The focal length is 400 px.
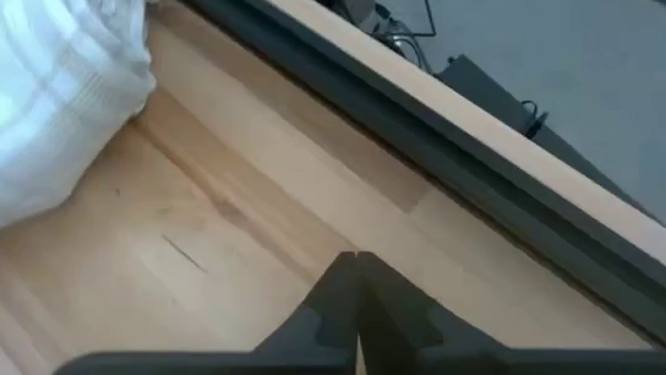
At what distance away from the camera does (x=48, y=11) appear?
5.21 inches

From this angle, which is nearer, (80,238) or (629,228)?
(629,228)

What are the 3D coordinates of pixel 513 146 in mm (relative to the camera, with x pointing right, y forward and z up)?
(75, 167, 17)

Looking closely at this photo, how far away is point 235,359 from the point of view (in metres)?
0.033

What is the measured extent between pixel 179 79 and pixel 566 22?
48.60 inches

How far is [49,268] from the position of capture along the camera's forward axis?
0.595 ft

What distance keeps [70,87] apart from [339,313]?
12.6 cm

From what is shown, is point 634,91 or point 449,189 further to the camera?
point 634,91

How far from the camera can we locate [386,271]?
0.091 m

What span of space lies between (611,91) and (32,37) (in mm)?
1257

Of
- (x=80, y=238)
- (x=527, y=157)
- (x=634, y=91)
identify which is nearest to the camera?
(x=527, y=157)

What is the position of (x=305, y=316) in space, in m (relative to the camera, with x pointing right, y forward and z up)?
(-0.005, 0.067, -0.022)

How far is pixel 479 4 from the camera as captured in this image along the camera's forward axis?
3.804 ft

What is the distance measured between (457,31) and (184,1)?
108.5cm

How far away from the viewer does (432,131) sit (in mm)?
163

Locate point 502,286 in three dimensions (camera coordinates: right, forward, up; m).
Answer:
(0.067, 0.158, -0.039)

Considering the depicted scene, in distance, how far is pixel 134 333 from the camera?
0.555 feet

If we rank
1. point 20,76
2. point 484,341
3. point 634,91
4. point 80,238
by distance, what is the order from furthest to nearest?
point 634,91
point 80,238
point 20,76
point 484,341

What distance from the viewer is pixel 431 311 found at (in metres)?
0.070

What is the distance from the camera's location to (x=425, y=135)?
6.44 inches

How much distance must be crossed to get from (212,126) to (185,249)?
0.060 metres

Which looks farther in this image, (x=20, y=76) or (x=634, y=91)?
(x=634, y=91)

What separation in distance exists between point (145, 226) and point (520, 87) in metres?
1.115
